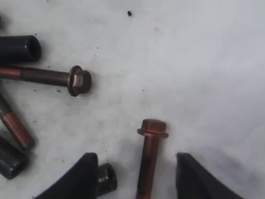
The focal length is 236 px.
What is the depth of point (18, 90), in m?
0.176
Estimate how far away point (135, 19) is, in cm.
16.8
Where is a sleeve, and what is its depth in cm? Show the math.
Pixel: (105, 178)
Edge pixels: (107, 163), (107, 193)
Size in pixels = 193 − 163 = 30 px
Physical size ≈ 1.9 cm
Depth = focal length × physical size ÷ size in pixels = 236 × 1.9 ÷ 30 = 14.9 cm
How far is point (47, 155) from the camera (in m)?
0.172
